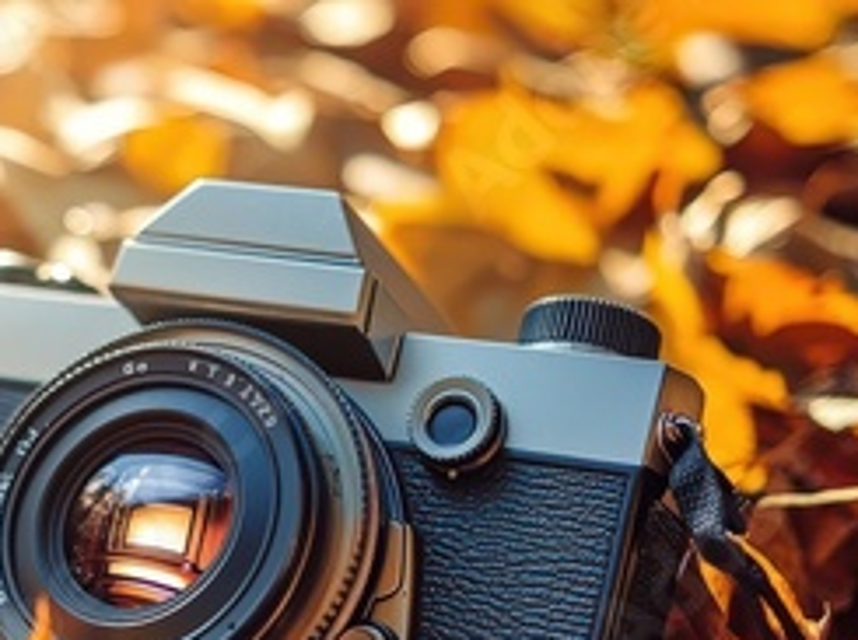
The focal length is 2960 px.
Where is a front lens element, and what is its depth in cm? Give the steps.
Position in the image: (148, 526)
Opposite edges: (78, 582), (222, 470)
Size in pixels = √((222 − 78)² + (582 − 470)²) = 182 px
Physical size ≈ 2.9 cm
Depth = focal length × physical size / size in pixels = 2960 × 2.9 / 182 = 47.2 cm
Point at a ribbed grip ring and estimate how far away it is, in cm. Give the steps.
Position in the image: (593, 326)
Opposite edges: (523, 316), (660, 337)
Size in pixels = √((660 − 523)² + (337 − 316)²) = 139 px
Physical size ≈ 2.2 cm
Depth = focal length × physical size / size in pixels = 2960 × 2.2 / 139 = 46.8 cm
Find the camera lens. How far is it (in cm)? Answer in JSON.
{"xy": [183, 522], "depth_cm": 46.9}
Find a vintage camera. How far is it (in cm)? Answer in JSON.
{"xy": [285, 484], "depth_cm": 45.7}
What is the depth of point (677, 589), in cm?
46.3
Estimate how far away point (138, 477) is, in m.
0.48
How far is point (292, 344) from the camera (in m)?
0.48
